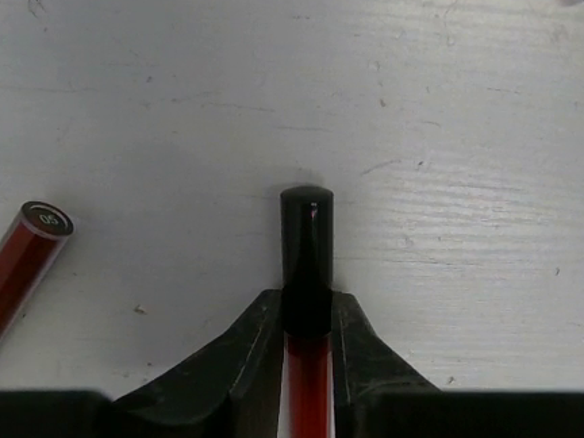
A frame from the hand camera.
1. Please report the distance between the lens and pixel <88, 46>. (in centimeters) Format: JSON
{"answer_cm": 12.9}
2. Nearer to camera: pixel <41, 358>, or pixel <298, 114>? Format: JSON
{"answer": "pixel <298, 114>"}
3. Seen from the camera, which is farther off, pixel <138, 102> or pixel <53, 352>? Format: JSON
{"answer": "pixel <53, 352>"}
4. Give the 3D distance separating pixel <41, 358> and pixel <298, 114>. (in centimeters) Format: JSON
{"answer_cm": 10.4}
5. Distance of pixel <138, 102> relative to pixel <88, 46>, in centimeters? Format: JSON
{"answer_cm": 1.6}
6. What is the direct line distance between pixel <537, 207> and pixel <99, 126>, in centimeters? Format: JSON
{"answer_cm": 11.6}
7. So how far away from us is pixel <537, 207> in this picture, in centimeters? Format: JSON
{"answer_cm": 14.0}
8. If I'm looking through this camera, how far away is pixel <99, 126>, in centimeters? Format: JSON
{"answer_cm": 13.5}
